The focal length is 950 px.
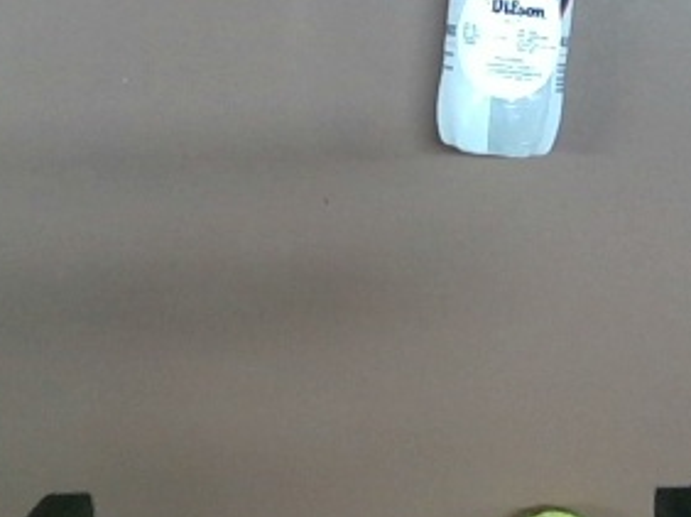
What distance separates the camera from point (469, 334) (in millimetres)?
652

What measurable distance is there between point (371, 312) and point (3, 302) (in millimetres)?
254

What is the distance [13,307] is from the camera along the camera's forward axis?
2.249ft

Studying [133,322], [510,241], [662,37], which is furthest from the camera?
[133,322]

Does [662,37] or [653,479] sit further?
[653,479]

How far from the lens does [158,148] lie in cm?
64.4

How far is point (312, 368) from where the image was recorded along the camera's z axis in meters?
0.672

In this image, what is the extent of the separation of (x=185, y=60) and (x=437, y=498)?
35.0 cm

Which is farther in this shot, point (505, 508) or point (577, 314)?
point (505, 508)

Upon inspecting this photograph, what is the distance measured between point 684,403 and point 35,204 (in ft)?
1.521

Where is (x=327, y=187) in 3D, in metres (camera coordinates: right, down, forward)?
(-0.011, -0.048, 0.637)

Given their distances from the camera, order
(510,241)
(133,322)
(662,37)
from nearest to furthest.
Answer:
1. (662,37)
2. (510,241)
3. (133,322)

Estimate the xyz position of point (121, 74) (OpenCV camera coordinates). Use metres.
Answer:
(-0.147, -0.122, 0.633)

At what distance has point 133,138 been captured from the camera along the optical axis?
644 mm

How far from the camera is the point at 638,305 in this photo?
0.633m

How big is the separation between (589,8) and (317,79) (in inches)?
7.19

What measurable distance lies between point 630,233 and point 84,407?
39.8 cm

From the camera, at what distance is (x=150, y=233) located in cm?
66.0

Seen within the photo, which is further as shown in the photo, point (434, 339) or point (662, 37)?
point (434, 339)

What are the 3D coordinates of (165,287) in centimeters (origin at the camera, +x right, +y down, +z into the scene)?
(-12.1, 1.8, 66.9)

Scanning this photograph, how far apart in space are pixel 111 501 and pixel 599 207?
1.323 feet

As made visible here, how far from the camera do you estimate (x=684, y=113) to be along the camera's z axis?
0.596m

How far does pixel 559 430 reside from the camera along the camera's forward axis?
66.2 cm
